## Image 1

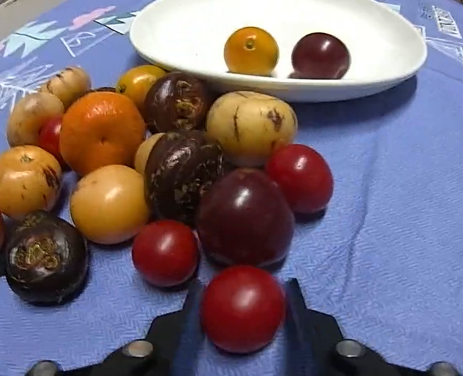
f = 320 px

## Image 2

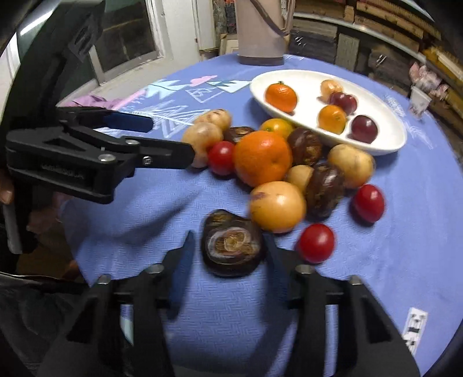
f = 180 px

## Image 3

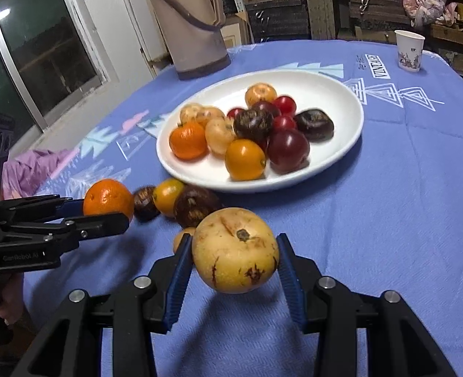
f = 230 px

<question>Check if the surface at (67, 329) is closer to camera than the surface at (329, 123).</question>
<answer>yes</answer>
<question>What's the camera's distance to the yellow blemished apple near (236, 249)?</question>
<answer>It's about 0.097 m away.</answer>
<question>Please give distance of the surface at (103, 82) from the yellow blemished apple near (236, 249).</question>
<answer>Looks like 1.663 m.</answer>
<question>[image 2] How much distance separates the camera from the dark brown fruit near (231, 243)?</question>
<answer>Depth: 0.102 m.</answer>
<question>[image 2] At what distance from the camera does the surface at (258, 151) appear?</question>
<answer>The surface at (258, 151) sits about 0.124 m away.</answer>
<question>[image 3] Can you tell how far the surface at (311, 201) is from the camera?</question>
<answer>It's roughly 0.192 m from the lens.</answer>
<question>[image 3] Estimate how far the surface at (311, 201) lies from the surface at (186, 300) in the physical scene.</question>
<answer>Roughly 0.135 m.</answer>
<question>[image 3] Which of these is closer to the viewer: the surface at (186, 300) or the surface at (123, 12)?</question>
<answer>The surface at (186, 300) is the nearer one.</answer>
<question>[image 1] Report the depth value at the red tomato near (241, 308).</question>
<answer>Somewhere near 0.098 m.</answer>
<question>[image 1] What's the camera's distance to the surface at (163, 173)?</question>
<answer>0.126 m from the camera.</answer>
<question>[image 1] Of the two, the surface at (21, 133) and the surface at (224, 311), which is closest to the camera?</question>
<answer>That's the surface at (224, 311).</answer>
